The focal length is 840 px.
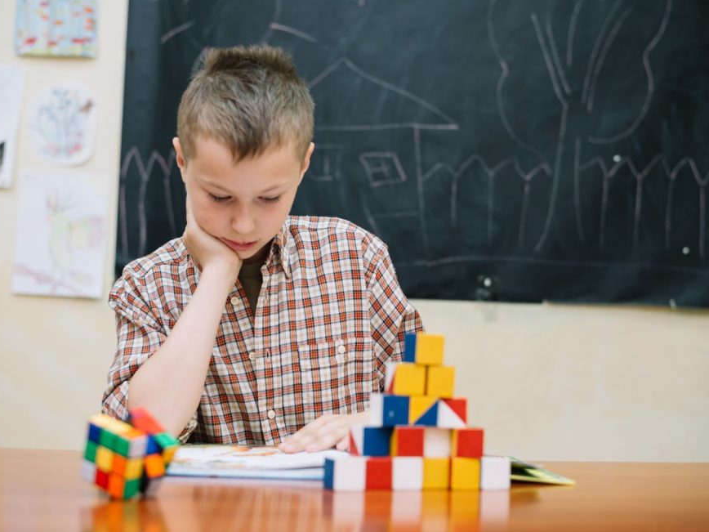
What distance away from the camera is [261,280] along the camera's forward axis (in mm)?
1499

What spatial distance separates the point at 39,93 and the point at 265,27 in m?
0.68

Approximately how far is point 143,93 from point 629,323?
5.17 feet

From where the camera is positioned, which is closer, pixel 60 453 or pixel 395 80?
pixel 60 453

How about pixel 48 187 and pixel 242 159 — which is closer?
pixel 242 159

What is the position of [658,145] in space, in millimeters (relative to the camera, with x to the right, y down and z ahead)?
(917, -364, 2502)

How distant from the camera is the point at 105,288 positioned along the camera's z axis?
7.88ft

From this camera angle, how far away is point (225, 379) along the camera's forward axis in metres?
1.41

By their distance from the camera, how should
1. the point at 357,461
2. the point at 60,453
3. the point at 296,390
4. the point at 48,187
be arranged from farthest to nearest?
the point at 48,187 > the point at 296,390 > the point at 60,453 > the point at 357,461

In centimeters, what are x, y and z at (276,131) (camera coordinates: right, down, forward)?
(-11, -20, 123)

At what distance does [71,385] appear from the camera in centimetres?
240

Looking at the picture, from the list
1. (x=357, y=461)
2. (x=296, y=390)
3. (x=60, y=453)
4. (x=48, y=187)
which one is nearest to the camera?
(x=357, y=461)

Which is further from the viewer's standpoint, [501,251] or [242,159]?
[501,251]

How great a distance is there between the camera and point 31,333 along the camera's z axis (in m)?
2.40

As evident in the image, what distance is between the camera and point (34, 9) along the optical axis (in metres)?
2.43

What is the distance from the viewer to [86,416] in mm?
2374

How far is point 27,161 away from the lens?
242cm

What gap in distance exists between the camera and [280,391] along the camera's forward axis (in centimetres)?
143

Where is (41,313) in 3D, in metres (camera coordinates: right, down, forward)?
(-0.89, 0.14, 2.40)

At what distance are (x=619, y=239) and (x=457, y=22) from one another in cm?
80

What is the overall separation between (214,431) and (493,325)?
1223mm

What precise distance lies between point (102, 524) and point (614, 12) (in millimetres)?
2297

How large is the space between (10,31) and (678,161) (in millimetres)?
2006
